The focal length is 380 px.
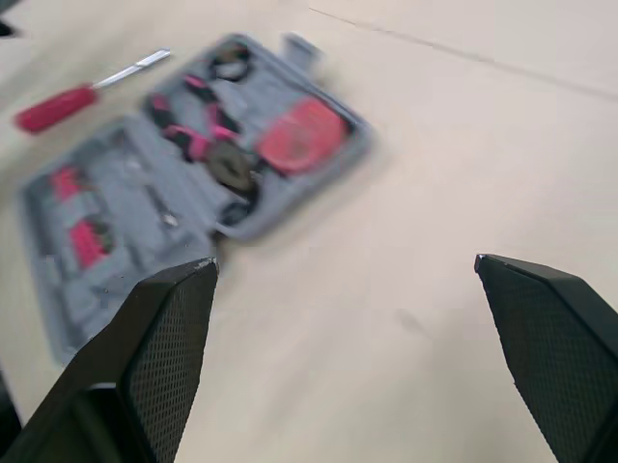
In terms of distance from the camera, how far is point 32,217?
303mm

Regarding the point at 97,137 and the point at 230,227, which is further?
the point at 97,137

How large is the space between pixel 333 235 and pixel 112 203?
6.95 inches

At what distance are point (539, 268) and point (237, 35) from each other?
0.339 metres

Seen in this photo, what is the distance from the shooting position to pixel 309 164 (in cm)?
24.4

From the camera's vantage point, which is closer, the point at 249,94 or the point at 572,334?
the point at 572,334

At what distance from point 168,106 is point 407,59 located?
20.7 centimetres

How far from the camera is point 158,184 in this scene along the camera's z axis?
282 millimetres

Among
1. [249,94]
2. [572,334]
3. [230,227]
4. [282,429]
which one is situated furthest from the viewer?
[249,94]

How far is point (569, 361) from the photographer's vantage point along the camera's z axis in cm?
6.6

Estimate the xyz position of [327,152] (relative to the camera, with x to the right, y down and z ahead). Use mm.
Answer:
(12, -51, 246)

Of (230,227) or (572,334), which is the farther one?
(230,227)

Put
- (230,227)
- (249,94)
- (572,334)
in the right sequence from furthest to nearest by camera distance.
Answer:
(249,94)
(230,227)
(572,334)

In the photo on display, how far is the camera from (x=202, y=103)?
1.046 feet

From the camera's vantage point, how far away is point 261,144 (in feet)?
0.865

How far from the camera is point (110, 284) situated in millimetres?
252

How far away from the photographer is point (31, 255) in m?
0.278

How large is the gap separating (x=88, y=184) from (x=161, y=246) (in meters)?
0.111

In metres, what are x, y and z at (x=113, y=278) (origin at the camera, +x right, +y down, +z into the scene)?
(-0.131, 0.031, 0.251)

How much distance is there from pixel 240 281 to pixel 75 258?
123mm

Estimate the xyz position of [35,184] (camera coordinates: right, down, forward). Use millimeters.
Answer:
(-237, -41, 323)

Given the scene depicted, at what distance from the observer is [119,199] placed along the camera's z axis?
0.293 m

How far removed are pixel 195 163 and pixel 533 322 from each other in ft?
0.807
